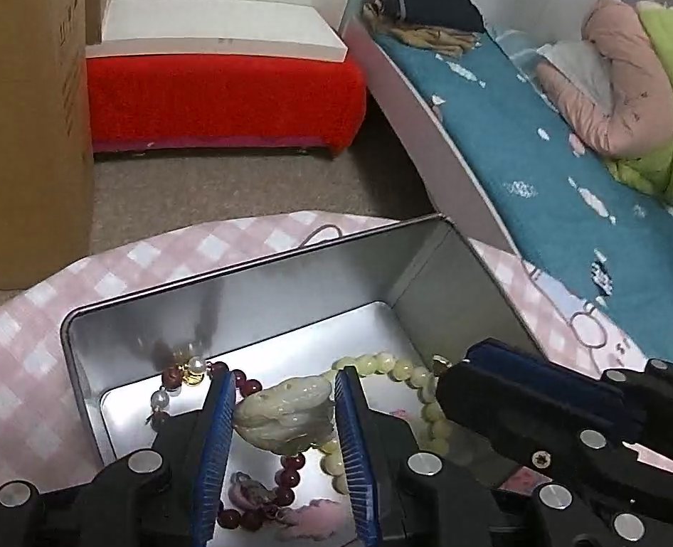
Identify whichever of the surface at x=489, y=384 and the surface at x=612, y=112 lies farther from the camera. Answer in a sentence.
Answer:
Given the surface at x=489, y=384 and the surface at x=612, y=112, the farther one from the lens is the surface at x=612, y=112.
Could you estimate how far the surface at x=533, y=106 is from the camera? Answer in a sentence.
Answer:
Along the camera's viewing axis, the surface at x=533, y=106 is 1.198 m out.
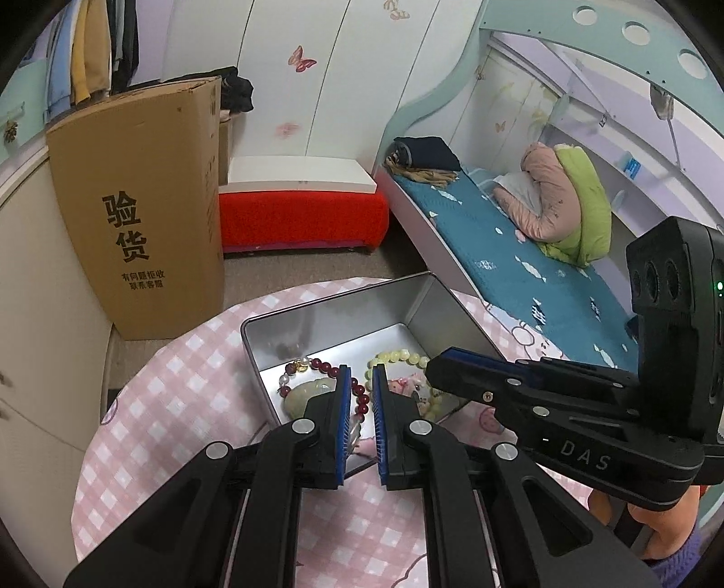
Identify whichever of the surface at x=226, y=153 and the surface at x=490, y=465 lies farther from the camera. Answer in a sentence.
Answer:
Given the surface at x=226, y=153 and the surface at x=490, y=465, the farther one from the lens is the surface at x=226, y=153.
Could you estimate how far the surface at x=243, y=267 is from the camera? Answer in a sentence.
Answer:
Along the camera's viewing axis, the surface at x=243, y=267 is 1.186 m out.
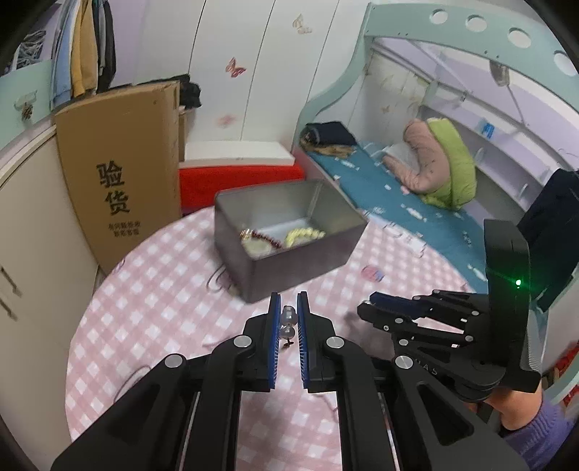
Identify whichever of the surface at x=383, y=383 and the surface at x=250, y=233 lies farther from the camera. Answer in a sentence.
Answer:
Given the surface at x=383, y=383 and the surface at x=250, y=233, the farther one from the lens is the surface at x=250, y=233.
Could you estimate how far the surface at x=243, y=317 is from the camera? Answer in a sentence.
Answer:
Along the camera's viewing axis, the surface at x=243, y=317 is 0.200 m out.
